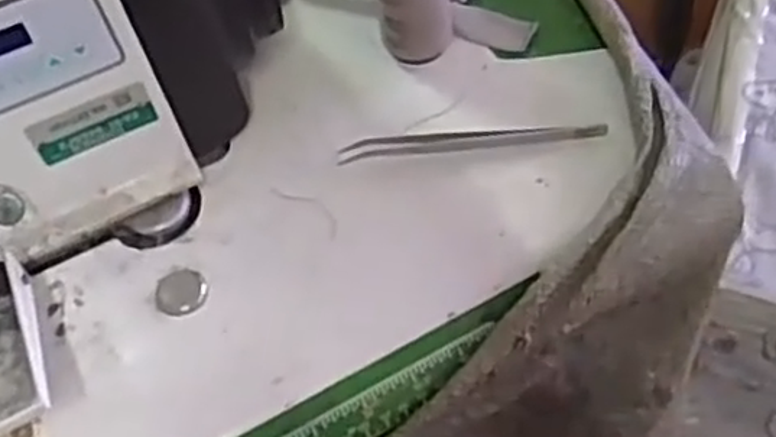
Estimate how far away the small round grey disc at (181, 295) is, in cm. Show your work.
Edges: (155, 292), (208, 292)
Actual size across the line of sight ≈ 2.6 cm
Apparent size = 208 - 155 = 53 px
Focal length ≈ 940 px
Distance from the camera = focal length * actual size / apparent size = 940 * 2.6 / 53 = 46.1 cm
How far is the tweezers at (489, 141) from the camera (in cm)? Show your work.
Edges: (337, 153), (606, 124)
Actual size across the line of sight ≈ 14.3 cm
Apparent size = sqrt((606 - 337)^2 + (153 - 124)^2) = 271 px
Distance from the camera = focal length * actual size / apparent size = 940 * 14.3 / 271 = 49.6 cm
